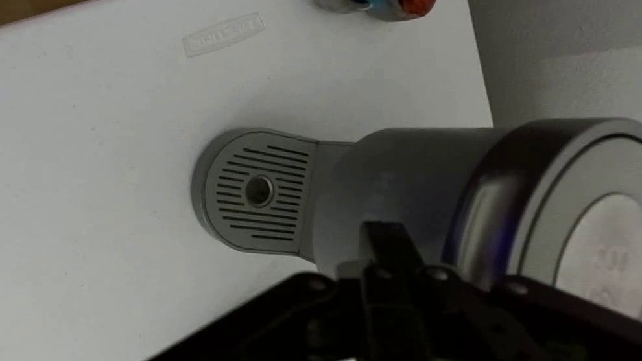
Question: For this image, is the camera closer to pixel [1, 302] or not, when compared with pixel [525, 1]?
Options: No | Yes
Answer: Yes

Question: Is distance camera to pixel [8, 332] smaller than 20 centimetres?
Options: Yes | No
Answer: No

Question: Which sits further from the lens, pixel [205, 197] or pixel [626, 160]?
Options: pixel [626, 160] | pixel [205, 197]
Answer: pixel [205, 197]

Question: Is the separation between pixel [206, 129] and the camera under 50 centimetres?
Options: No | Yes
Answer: Yes

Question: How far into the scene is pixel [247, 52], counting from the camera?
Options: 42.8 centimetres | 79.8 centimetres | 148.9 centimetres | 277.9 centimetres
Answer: 42.8 centimetres

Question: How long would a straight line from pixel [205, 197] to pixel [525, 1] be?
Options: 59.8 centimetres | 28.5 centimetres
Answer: 59.8 centimetres

